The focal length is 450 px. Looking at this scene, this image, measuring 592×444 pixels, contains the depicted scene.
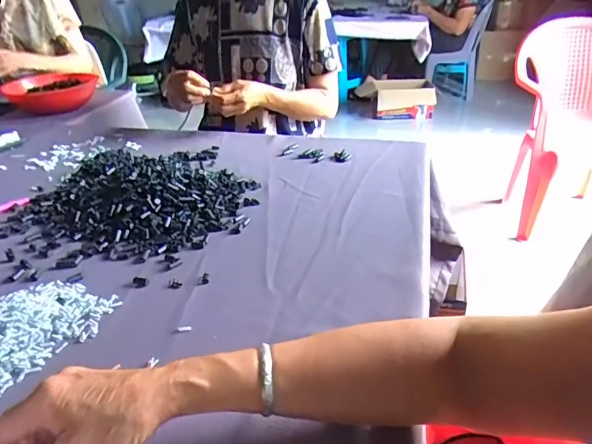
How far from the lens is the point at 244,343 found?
1.591ft

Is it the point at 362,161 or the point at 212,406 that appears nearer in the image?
the point at 212,406

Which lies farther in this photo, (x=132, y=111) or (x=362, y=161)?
(x=132, y=111)

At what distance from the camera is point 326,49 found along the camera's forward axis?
3.385 ft

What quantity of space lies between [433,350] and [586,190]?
187.7cm

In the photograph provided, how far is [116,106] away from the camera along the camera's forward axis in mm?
1362

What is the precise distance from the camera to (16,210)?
29.82 inches

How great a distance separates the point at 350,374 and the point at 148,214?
1.448 feet

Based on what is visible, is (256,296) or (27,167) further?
(27,167)

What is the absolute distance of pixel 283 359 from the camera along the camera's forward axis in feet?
1.129

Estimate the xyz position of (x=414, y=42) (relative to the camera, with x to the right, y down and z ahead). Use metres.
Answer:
(0.691, -1.044, 2.599)

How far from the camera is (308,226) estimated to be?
671mm

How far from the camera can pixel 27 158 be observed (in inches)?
38.01

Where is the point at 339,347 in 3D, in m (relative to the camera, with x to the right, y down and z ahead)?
(0.034, 0.096, 0.346)

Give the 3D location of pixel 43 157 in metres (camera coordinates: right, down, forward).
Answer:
(-0.521, -0.133, 0.968)

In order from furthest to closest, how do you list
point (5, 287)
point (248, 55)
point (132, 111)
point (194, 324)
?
point (132, 111) → point (248, 55) → point (5, 287) → point (194, 324)

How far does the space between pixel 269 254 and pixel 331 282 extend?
0.345 ft

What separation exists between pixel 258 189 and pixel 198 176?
103 millimetres

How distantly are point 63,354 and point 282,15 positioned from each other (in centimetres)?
83.5

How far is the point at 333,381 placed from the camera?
13.22 inches

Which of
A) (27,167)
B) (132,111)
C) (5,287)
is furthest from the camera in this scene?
(132,111)

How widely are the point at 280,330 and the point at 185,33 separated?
88.3 centimetres

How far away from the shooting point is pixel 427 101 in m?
2.716
